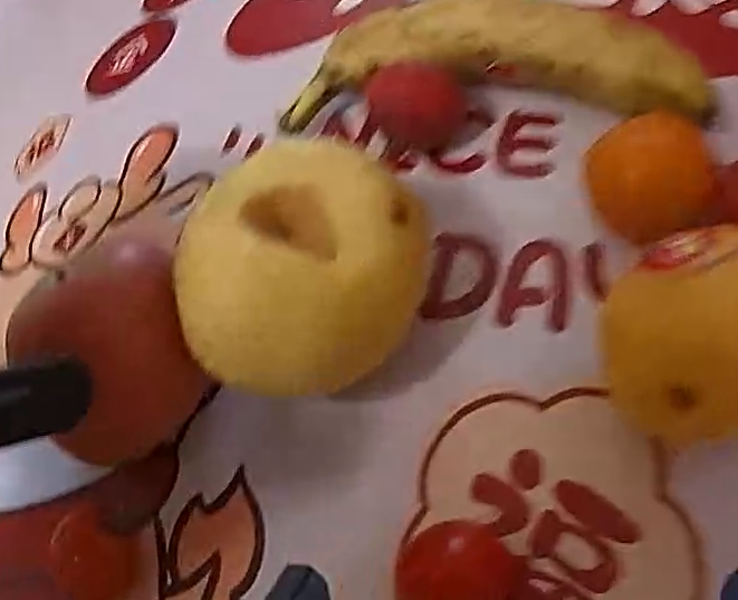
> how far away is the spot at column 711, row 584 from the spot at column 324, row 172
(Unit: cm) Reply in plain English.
The straight-line distance between the spot at column 324, row 172 and the spot at column 711, row 584 is 14.5 cm.
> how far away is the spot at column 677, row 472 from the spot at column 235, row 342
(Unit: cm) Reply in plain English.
The straight-line distance between the spot at column 235, row 342 and the spot at column 677, row 472 is 11.8 cm.
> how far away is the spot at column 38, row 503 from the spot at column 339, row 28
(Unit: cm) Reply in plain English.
The straight-line distance between the spot at column 339, row 28 and the spot at column 38, row 503 is 23.5 cm.
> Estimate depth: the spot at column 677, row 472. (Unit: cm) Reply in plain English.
The spot at column 677, row 472 sits 16.1 cm from the camera.
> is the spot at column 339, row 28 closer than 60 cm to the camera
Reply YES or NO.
YES
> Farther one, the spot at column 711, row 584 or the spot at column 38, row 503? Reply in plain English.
Comparing the spot at column 38, row 503 and the spot at column 711, row 584, the more distant object is the spot at column 38, row 503.
